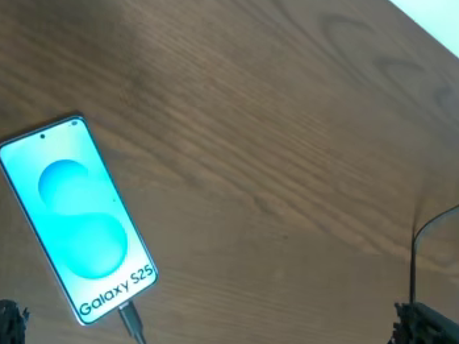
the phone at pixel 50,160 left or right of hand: left
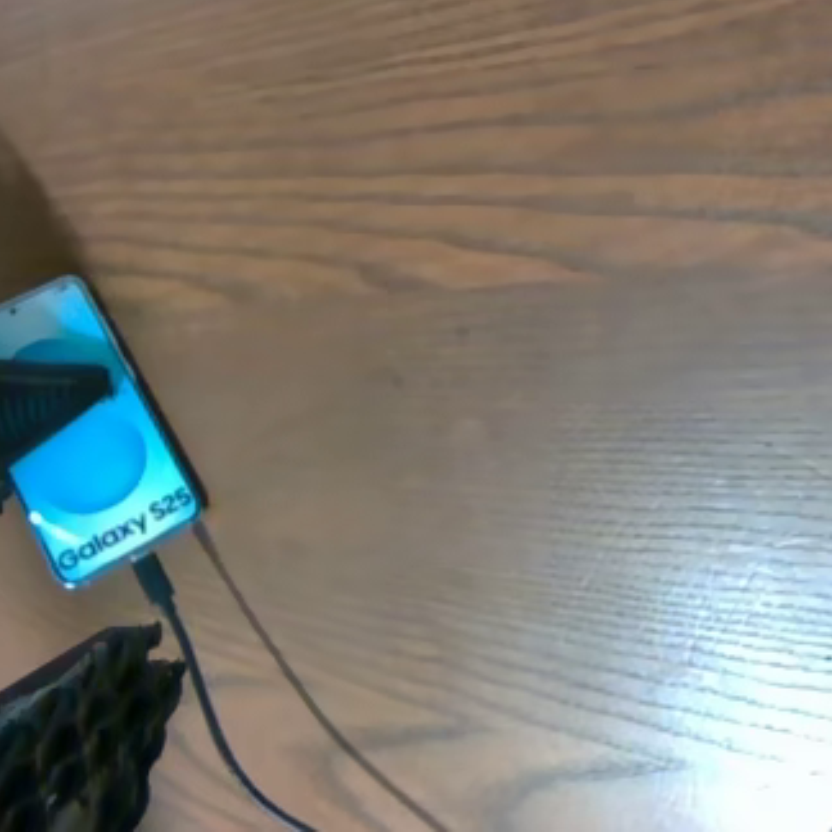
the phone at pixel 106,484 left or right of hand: left
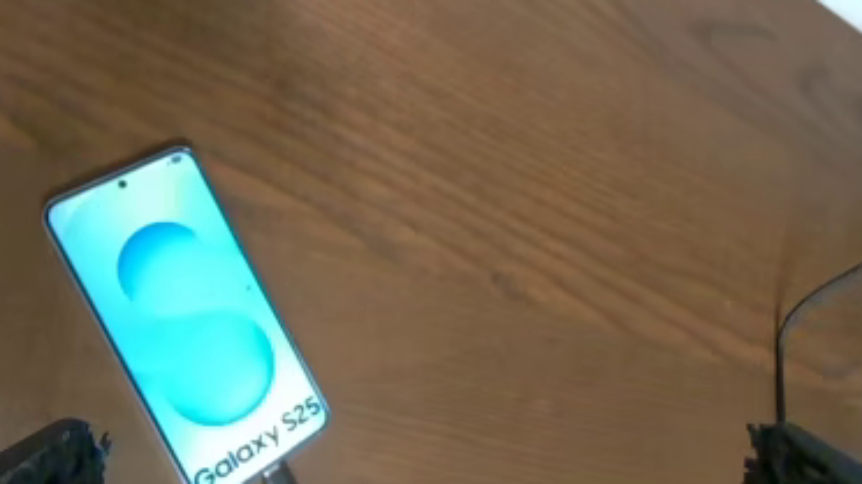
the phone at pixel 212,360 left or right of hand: left
